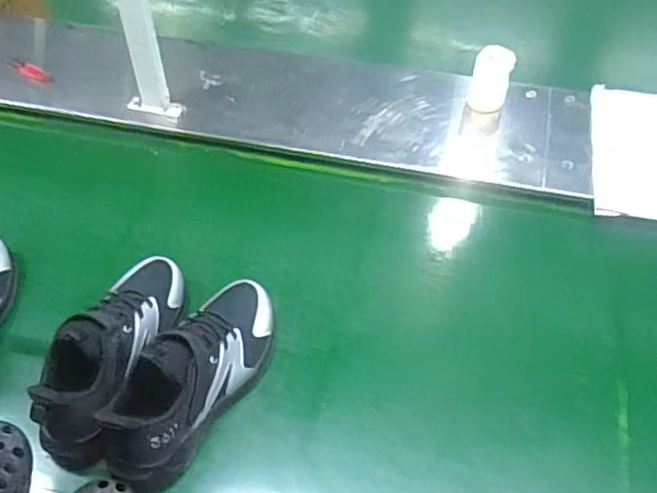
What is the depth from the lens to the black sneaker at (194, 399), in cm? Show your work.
Edge pixels: (262, 286), (112, 476)
Actual size across the view: about 26.2 cm
Size in the image = sqrt((262 - 112)^2 + (476 - 286)^2) = 242 px
Focal length: about 630 px
Distance from the camera = focal length * actual size / size in the image = 630 * 26.2 / 242 = 68.2 cm
